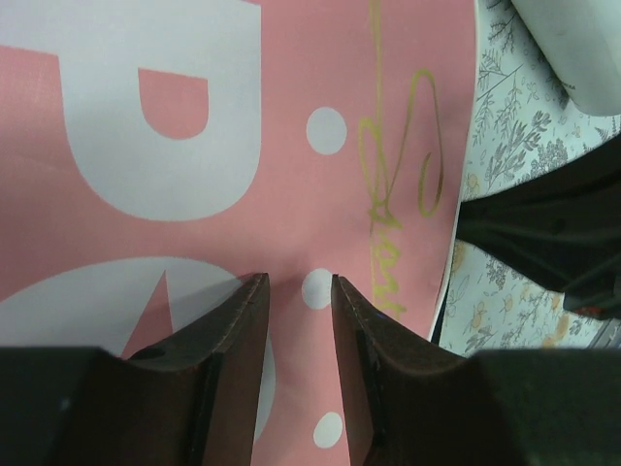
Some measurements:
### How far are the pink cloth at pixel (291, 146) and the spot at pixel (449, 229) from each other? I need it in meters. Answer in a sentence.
A string stretched from the pink cloth at pixel (291, 146) to the spot at pixel (449, 229) would measure 0.108 m.

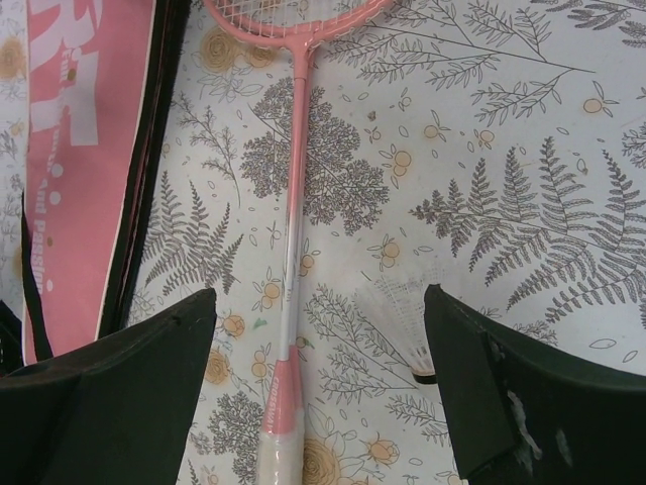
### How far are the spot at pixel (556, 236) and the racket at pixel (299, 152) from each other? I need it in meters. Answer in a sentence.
A string stretched from the spot at pixel (556, 236) to the racket at pixel (299, 152) would measure 0.164 m.

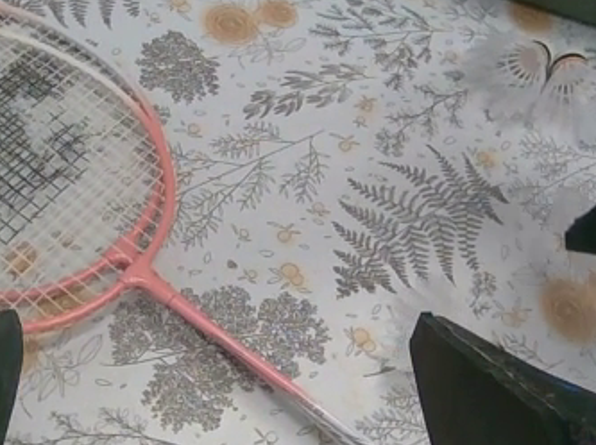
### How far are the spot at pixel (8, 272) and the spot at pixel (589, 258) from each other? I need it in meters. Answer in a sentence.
A string stretched from the spot at pixel (8, 272) to the spot at pixel (589, 258) would measure 0.393 m.

